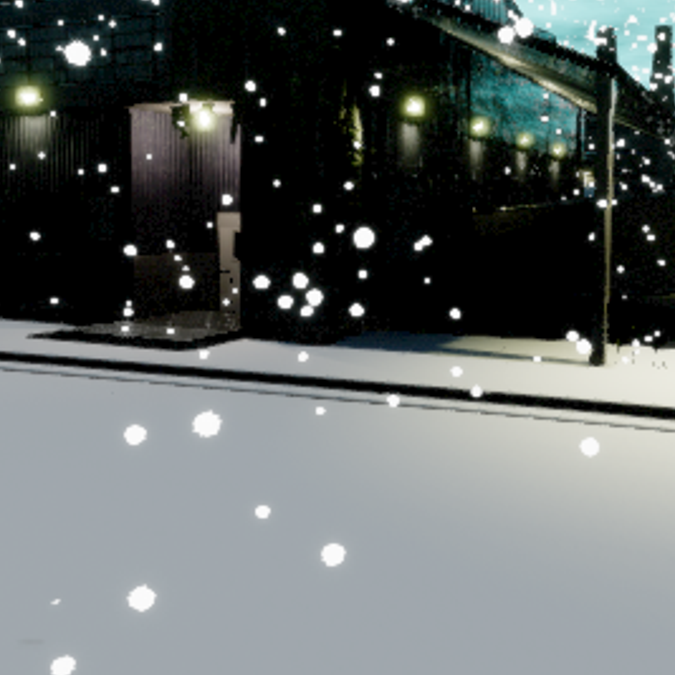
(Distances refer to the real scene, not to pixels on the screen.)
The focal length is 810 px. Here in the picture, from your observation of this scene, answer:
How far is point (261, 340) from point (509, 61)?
10.6m

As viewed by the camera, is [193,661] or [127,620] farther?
[127,620]

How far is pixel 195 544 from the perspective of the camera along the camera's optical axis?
7.84 metres

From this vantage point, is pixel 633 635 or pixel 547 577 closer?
pixel 633 635

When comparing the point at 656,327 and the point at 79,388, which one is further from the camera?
the point at 656,327

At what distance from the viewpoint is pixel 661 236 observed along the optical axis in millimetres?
21114

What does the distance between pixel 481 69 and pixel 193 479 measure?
19.2m

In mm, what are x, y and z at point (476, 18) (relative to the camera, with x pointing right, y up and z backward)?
(2636, 5983, -14540)

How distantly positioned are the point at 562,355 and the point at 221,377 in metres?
6.53

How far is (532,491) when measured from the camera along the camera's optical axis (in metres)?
8.88

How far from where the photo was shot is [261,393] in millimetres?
14019

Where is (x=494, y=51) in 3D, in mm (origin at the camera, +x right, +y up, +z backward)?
(4044, 7315, -19816)

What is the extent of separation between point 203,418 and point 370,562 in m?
2.48

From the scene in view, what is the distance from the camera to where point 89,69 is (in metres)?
19.7

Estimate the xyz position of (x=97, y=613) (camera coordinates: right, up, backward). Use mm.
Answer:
(-1765, -2062, -6610)

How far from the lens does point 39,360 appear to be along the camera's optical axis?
16554 mm

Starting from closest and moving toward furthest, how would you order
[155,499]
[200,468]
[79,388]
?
[155,499] < [200,468] < [79,388]

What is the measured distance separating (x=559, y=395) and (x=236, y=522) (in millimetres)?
5859

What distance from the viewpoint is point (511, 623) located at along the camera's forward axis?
20.1 ft

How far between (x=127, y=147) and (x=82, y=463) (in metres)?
10.8

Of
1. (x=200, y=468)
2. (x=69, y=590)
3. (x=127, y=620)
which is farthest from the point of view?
(x=200, y=468)

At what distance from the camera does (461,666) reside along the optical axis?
18.3ft

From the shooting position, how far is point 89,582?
7.16m
